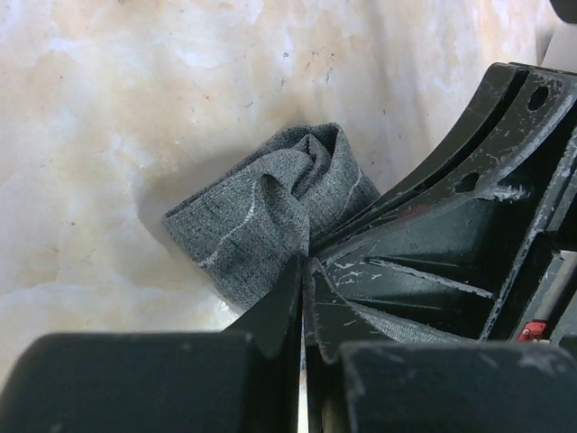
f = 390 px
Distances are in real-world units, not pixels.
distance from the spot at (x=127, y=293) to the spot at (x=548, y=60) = 7.4 in
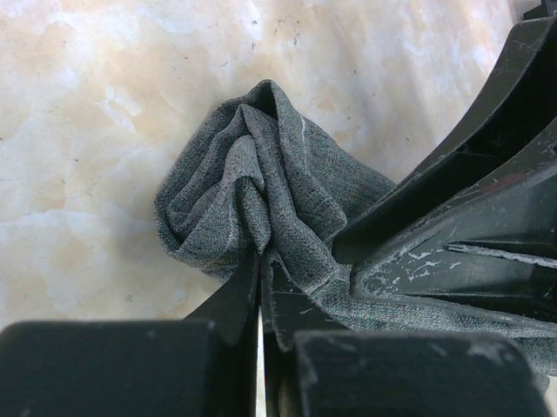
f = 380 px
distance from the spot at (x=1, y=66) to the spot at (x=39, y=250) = 2.6 in
